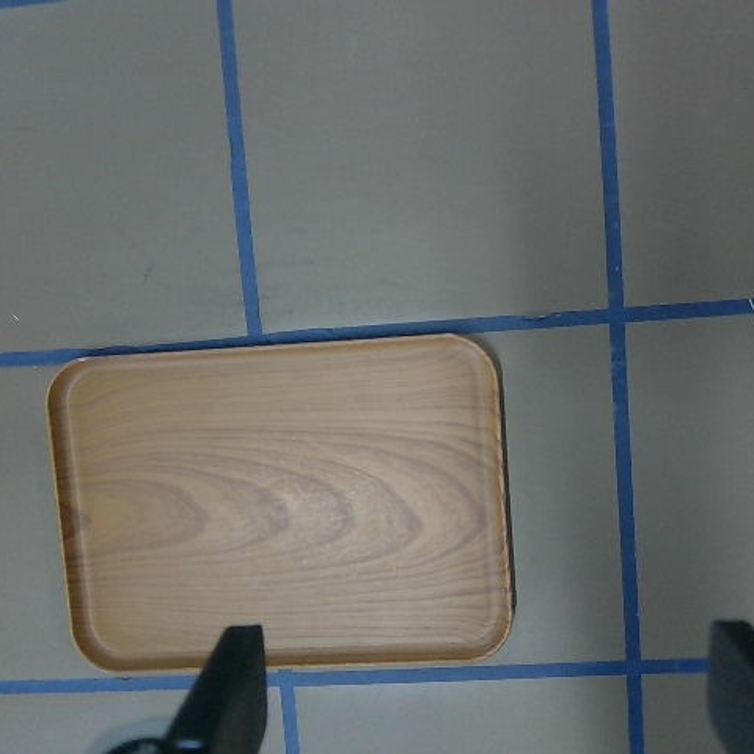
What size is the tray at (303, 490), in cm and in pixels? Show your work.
True span ≈ 31.3 cm
Edges: (62, 522), (504, 494)
Span in pixels = sqrt((504 - 62)^2 + (522 - 494)^2) = 443 px
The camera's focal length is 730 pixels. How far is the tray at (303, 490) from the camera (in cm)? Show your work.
Depth = focal length * true span / span in pixels = 730 * 31.3 / 443 = 51.6 cm
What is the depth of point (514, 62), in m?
0.472
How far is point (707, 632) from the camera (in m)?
0.497
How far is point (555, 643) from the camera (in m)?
0.505
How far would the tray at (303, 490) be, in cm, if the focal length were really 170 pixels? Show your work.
Depth = focal length * true span / span in pixels = 170 * 31.3 / 443 = 12.0 cm
